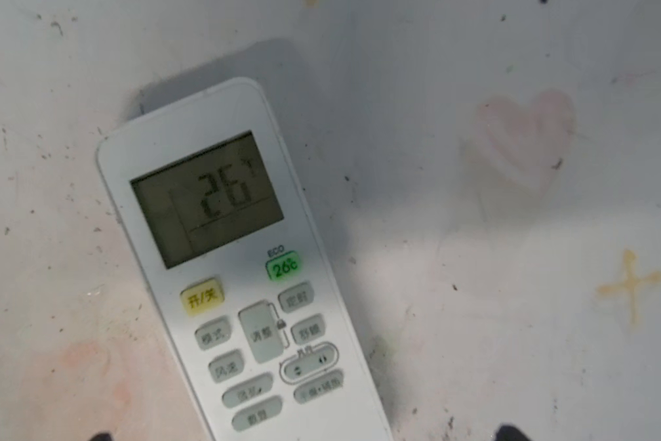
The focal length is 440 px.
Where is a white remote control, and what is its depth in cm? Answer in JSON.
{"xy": [198, 174], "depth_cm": 13.4}
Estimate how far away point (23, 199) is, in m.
0.144
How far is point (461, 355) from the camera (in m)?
0.162
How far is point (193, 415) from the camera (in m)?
0.155
